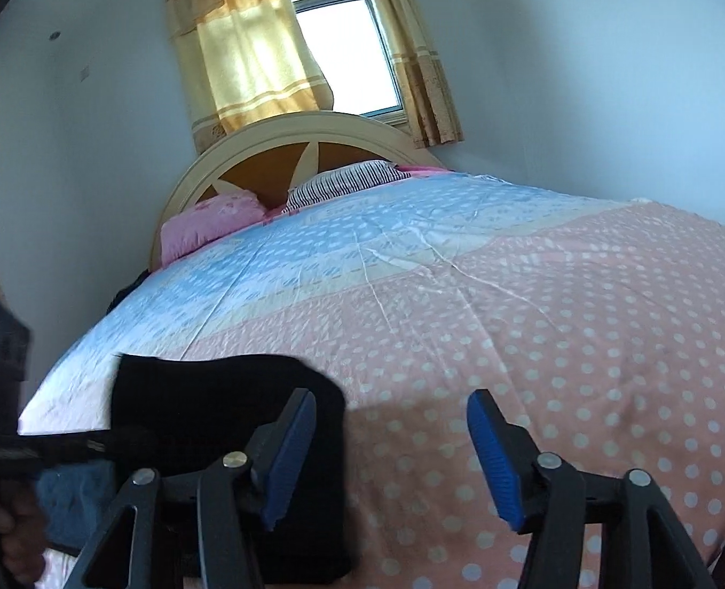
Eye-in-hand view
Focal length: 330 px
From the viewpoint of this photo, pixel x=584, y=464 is 4.9 inches away.
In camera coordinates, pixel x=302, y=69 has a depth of 61.8 inches.
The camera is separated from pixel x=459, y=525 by 4.9 inches.
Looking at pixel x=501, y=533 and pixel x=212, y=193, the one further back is pixel x=212, y=193.
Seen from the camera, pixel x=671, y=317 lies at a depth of 7.1 inches.
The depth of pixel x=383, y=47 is 63.6 inches.
